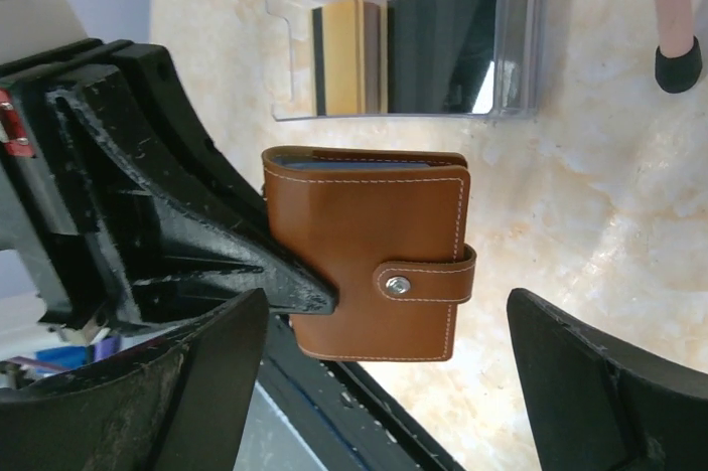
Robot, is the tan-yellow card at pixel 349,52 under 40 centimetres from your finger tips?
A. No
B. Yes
B.
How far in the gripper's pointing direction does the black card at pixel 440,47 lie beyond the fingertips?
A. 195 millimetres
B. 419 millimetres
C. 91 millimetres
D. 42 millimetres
A.
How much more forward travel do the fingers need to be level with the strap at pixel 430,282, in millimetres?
17 millimetres
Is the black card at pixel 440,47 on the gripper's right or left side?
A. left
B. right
B.
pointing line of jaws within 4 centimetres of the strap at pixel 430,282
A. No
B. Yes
B.
